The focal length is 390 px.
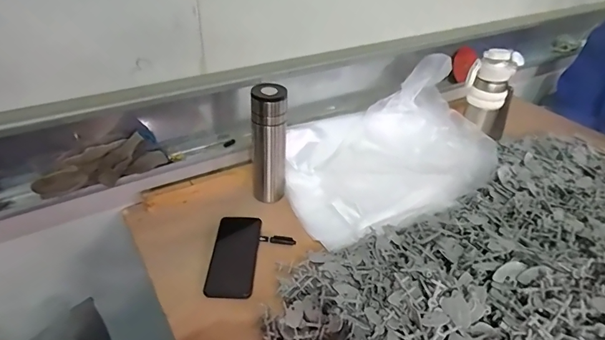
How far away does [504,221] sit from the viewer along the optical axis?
70.6 cm

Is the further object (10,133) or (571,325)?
(10,133)

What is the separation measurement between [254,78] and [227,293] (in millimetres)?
384

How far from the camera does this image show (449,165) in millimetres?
834

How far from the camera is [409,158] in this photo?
0.825 m

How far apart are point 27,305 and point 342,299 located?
2.041 feet

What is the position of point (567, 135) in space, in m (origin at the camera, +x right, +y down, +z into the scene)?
(0.690, -0.090, 1.027)

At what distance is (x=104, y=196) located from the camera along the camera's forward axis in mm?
728

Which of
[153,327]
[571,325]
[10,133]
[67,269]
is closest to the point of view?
[571,325]

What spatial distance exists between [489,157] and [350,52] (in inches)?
15.27

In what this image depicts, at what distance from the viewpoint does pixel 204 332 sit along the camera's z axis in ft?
1.887

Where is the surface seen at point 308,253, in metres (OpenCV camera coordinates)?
(0.010, 0.143, 0.679)

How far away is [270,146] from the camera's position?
73.5 centimetres

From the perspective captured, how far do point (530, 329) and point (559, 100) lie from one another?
110.3 cm

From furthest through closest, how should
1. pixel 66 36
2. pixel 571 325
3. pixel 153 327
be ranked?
pixel 153 327
pixel 571 325
pixel 66 36

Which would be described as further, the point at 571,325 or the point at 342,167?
the point at 342,167

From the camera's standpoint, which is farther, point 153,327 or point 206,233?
point 153,327

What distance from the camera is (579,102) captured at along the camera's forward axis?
1253 millimetres

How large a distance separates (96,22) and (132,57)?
19.0 centimetres

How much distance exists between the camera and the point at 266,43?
95.1 centimetres

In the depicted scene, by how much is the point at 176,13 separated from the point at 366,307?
0.529m

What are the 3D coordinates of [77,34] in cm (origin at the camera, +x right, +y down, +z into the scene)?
(-22.2, -13.3, 38.8)

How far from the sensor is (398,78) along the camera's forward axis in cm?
102.8
